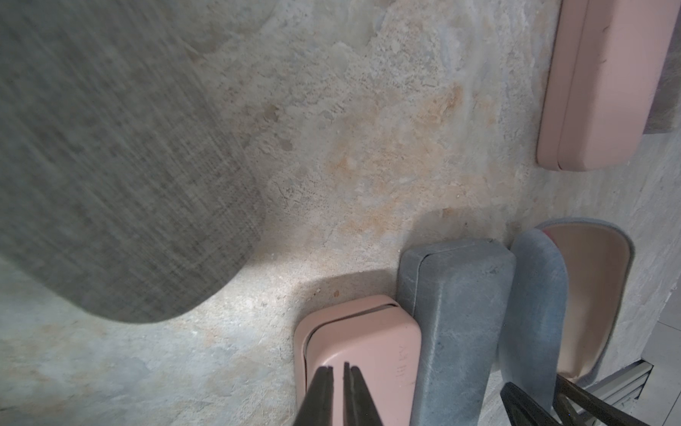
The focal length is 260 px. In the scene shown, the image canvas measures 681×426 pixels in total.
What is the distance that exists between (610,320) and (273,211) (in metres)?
0.32

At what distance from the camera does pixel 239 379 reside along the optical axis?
0.13 meters

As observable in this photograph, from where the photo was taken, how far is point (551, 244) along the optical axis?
0.514 ft

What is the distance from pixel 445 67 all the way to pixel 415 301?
0.12 m

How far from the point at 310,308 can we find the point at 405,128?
0.347 ft

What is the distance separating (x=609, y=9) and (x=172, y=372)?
28.3 cm

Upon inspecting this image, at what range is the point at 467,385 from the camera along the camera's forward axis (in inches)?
6.41

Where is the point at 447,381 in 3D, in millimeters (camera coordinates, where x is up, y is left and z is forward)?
(-98, -67, 152)

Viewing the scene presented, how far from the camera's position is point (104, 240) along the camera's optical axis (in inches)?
2.37

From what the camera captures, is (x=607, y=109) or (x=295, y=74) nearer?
(x=295, y=74)

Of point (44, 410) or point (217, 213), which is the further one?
point (44, 410)

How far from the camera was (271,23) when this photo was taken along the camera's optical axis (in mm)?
104

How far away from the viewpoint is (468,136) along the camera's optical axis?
15.8 cm

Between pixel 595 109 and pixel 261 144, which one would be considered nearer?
pixel 261 144

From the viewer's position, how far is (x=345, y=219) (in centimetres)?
13.7

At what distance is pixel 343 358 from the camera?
0.12 meters

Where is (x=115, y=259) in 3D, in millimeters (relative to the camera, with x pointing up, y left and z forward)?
(-11, 56, 62)
